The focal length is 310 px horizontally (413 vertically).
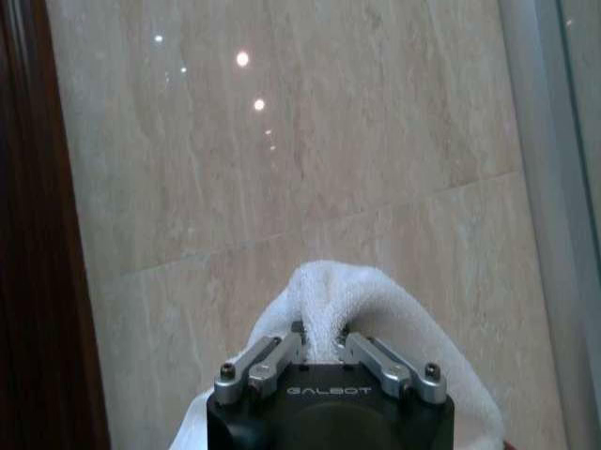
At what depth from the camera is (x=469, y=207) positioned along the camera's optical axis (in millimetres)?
343

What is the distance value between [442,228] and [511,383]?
0.151 metres

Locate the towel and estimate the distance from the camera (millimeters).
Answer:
[349,305], 181 millimeters

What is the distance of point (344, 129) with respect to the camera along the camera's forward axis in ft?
1.127

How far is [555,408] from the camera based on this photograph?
0.335 meters

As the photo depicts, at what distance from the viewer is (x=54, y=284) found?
1.044 feet

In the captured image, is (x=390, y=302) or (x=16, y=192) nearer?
(x=390, y=302)

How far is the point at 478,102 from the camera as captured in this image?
346mm

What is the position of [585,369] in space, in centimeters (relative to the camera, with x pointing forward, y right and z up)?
(30.2, 27.9, -10.5)

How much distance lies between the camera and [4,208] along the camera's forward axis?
12.74 inches

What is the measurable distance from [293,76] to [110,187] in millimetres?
227

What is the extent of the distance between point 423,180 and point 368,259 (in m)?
0.091

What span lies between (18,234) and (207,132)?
0.215m

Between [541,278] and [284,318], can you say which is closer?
[284,318]

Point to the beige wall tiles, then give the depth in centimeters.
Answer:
(282, 170), 34.2 centimeters

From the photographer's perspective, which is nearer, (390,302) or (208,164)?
(390,302)

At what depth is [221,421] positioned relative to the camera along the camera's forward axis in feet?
0.379

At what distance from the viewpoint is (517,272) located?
1.117 ft

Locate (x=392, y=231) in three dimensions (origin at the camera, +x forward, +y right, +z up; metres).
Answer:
(0.341, 0.098, -0.001)
